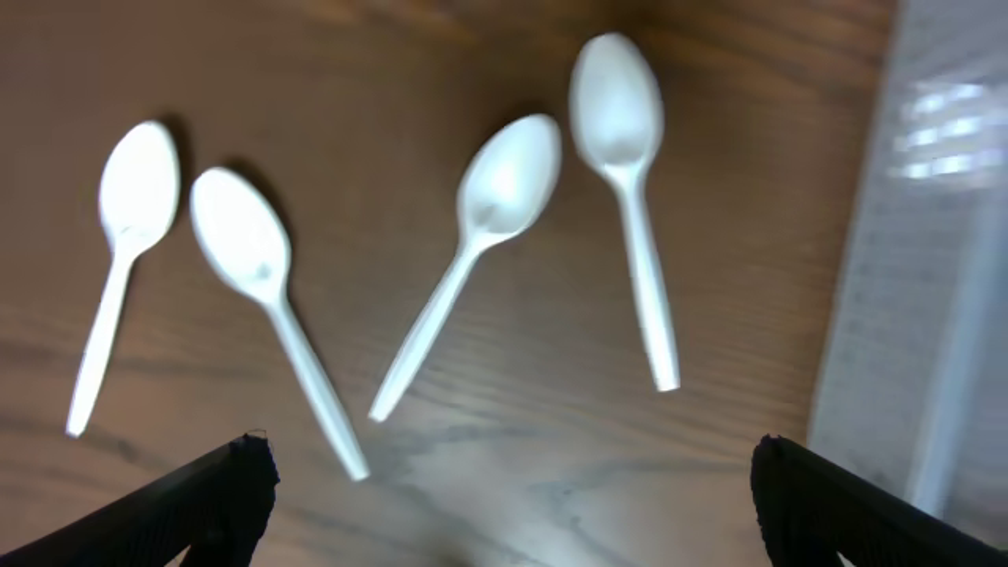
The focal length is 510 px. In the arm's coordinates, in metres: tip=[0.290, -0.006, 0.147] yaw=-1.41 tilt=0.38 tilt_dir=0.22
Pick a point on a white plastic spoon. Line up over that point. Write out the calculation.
White plastic spoon: at (506, 189)
Going straight down, the gripper lands at: (513, 329)
Gap right in the image: about -0.003 m
Gap up in the image: about 0.067 m
Image right, in the arm's axes = (cos(yaw), sin(yaw)) = (cos(-1.41), sin(-1.41)) = (0.160, -0.987)
Image up, in the arm's axes = (-sin(yaw), cos(yaw)) = (0.987, 0.160)
Move = gap right * image right + gap up * image up = -0.003 * (0.160, -0.987) + 0.067 * (0.987, 0.160) = (0.066, 0.014) m
Goal = tip + move = (0.290, -0.006) + (0.066, 0.014) = (0.356, 0.008) m
Distance to move = sqrt(0.066^2 + 0.014^2) = 0.067 m
Lined up already (within 0.02 m)? 0.067 >= 0.02, so no
